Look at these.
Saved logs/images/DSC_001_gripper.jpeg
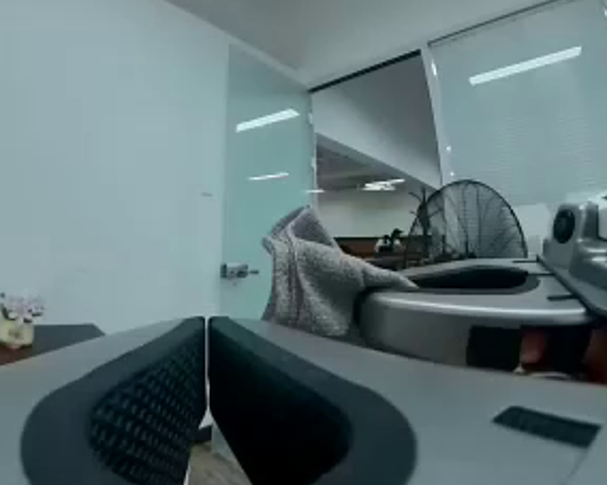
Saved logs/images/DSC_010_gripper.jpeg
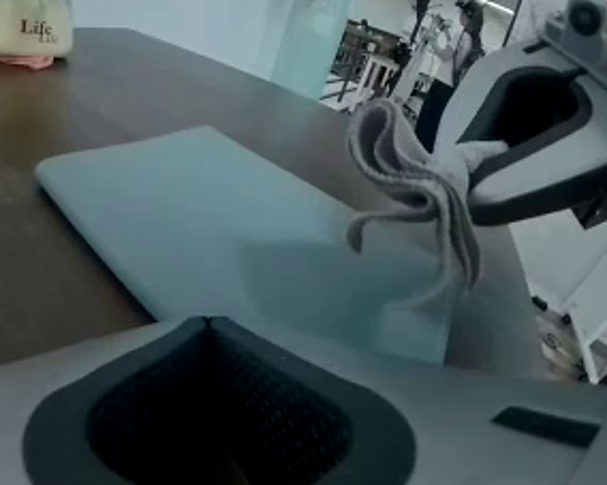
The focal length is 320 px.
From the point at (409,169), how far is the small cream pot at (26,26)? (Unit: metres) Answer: around 0.41 m
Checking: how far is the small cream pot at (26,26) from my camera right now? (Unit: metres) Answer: around 0.22 m
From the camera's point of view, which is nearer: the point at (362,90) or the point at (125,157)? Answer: the point at (125,157)
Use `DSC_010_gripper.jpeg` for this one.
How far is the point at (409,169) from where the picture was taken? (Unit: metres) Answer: around 0.11 m
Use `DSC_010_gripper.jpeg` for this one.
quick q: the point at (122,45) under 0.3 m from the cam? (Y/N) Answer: N
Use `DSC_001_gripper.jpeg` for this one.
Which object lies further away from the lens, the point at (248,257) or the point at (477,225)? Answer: the point at (248,257)
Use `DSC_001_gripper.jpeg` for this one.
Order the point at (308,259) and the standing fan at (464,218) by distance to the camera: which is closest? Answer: the point at (308,259)
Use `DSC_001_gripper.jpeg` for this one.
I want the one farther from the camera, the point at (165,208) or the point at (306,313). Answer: the point at (165,208)
